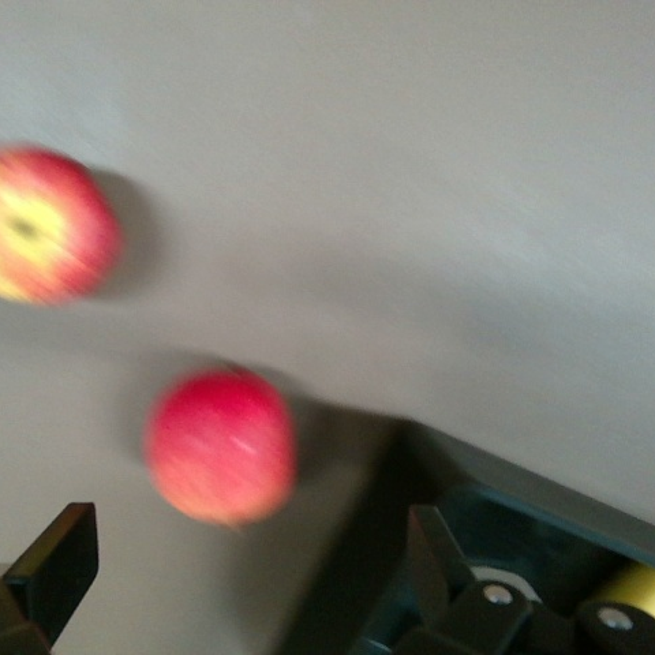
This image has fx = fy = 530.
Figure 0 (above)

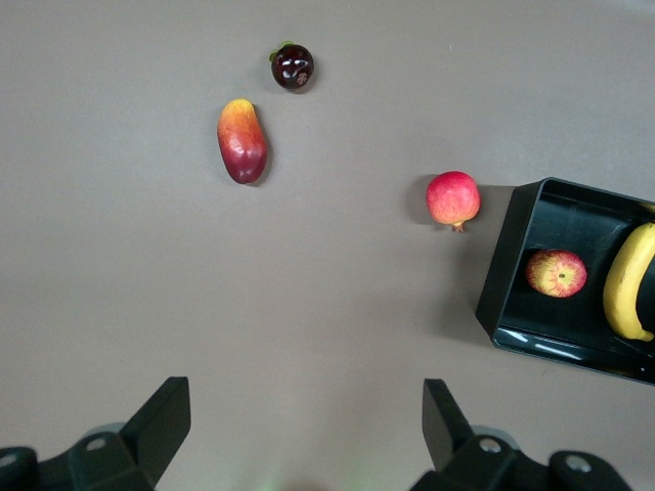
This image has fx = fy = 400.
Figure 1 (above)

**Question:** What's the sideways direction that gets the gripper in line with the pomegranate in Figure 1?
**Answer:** Right

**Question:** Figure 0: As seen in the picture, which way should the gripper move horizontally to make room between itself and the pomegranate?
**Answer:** Right

